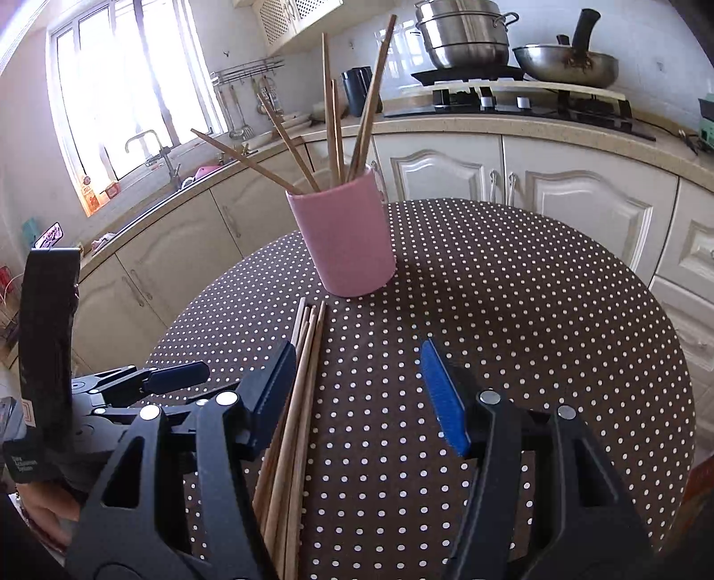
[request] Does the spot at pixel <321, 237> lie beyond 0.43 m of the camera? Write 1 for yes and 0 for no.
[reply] 0
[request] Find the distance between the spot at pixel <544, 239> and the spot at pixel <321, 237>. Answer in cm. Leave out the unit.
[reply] 24.6
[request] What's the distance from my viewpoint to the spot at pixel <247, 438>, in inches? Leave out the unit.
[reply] 2.5
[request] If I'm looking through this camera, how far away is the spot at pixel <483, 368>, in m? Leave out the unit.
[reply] 0.171
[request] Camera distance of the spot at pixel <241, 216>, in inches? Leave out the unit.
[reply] 37.8
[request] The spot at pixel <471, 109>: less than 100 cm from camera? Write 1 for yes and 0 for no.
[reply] 1
